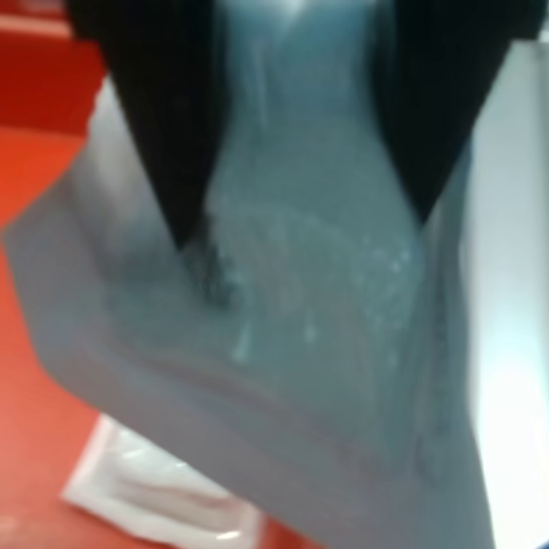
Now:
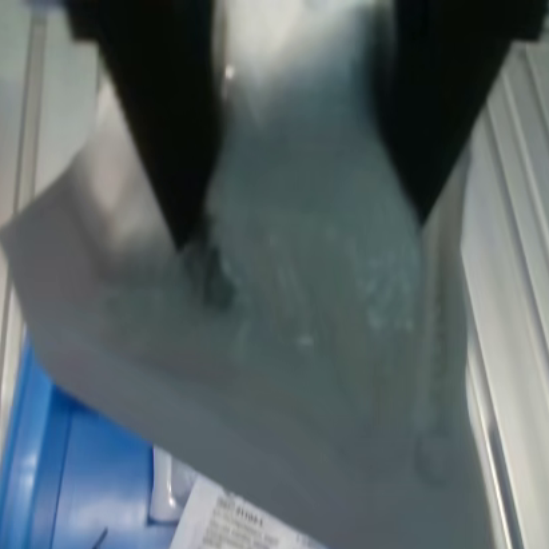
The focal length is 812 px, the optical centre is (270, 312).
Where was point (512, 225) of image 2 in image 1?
out of view
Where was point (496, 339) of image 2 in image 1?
out of view
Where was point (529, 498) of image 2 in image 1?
out of view
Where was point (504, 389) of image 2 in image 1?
out of view
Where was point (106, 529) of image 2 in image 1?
out of view
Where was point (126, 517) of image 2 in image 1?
out of view
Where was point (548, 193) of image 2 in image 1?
out of view
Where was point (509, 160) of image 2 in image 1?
out of view
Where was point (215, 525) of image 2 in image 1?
out of view
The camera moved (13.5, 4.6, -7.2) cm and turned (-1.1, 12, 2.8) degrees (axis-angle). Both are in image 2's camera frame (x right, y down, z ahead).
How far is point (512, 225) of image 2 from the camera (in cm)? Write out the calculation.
Same point in image 1: out of view, so can't triangulate
Depth by eye: about 49.4 cm
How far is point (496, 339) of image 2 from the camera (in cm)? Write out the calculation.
Same point in image 1: out of view, so can't triangulate
Depth by eye: about 45.2 cm
